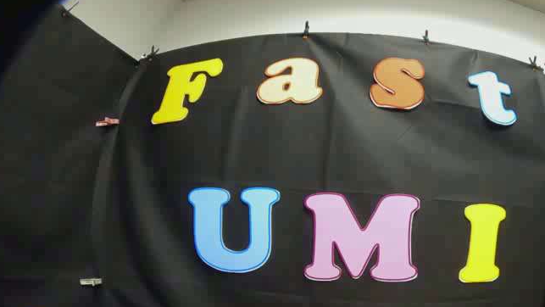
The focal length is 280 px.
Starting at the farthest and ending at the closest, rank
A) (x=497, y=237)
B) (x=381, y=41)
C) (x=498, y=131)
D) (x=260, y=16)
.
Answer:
(x=260, y=16) > (x=381, y=41) > (x=498, y=131) > (x=497, y=237)

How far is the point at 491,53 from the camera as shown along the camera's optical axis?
0.937 m

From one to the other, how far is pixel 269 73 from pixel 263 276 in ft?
2.667

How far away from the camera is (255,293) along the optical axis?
2.527ft

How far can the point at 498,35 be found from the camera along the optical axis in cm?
99.7

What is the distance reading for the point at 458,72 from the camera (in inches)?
34.67

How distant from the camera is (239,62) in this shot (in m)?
1.059

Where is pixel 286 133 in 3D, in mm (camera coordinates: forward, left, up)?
(924, -46, 75)

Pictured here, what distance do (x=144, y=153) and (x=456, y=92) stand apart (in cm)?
118.2

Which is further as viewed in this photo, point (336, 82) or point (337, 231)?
point (336, 82)

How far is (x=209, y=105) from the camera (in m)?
1.007

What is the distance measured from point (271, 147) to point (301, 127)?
124 millimetres

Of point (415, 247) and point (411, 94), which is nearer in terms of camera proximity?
point (415, 247)

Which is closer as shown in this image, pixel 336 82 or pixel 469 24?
pixel 336 82

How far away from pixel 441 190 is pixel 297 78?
2.253ft

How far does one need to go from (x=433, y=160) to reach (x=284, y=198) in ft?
1.660

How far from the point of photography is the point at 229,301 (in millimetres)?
782

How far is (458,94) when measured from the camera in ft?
2.767

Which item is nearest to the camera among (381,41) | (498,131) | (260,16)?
(498,131)

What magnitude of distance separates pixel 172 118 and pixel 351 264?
0.854m

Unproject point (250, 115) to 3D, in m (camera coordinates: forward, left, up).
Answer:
(0.979, 0.085, 0.153)

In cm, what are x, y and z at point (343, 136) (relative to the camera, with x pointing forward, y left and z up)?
(87.2, -22.8, 6.7)

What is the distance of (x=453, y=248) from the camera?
657 mm
